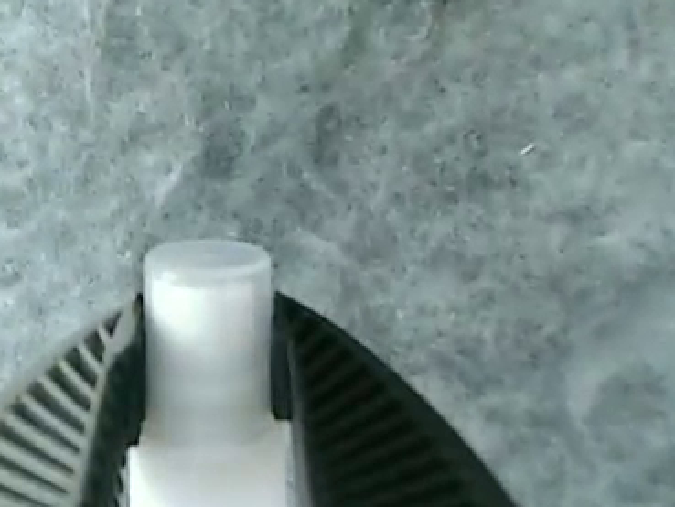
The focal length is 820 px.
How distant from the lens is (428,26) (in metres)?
0.162

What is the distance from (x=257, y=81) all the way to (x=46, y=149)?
44 millimetres

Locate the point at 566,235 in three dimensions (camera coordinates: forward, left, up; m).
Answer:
(0.167, -0.044, 0.004)

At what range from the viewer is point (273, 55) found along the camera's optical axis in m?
0.161

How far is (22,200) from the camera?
16.1cm

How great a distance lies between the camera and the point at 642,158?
0.166 meters

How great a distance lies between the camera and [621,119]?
0.165 meters

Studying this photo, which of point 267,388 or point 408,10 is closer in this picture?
point 267,388

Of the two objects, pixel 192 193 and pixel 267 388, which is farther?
pixel 192 193

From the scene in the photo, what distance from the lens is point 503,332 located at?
0.551 ft

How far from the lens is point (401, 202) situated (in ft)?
0.541

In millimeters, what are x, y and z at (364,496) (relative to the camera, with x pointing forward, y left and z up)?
(96, -3, -28)

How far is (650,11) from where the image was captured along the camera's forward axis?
0.163 meters

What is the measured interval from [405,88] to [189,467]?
83 mm

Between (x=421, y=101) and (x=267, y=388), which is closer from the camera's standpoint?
(x=267, y=388)

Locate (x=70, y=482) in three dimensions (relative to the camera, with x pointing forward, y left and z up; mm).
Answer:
(93, 31, -26)

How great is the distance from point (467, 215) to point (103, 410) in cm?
8.7

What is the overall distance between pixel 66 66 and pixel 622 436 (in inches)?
5.20

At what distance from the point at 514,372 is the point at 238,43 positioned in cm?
8.5

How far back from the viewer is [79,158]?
0.529ft

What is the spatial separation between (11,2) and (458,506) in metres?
0.128
